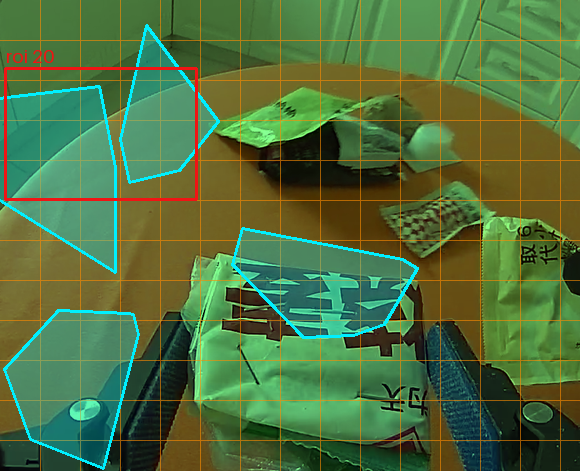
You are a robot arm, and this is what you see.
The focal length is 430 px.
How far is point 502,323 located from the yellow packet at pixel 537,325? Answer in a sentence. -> Measured in 3D, the distance from point 502,323 to the yellow packet at pixel 537,325 is 1.8 centimetres.
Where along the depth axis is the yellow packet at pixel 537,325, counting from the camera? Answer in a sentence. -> The estimated depth of the yellow packet at pixel 537,325 from the camera is 19.2 centimetres.
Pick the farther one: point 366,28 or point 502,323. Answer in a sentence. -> Between point 366,28 and point 502,323, the greater distance from the camera belongs to point 366,28.
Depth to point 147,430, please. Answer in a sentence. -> The camera is separated from point 147,430 by 8.2 centimetres.
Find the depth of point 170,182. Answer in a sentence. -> The range from the camera to point 170,182 is 30.6 centimetres.
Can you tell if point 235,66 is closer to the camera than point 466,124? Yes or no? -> no
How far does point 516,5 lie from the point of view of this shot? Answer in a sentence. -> The distance between the camera and point 516,5 comes out to 121.0 centimetres.
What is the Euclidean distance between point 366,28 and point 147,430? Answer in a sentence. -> From point 366,28 to point 147,430 it is 168.1 centimetres.
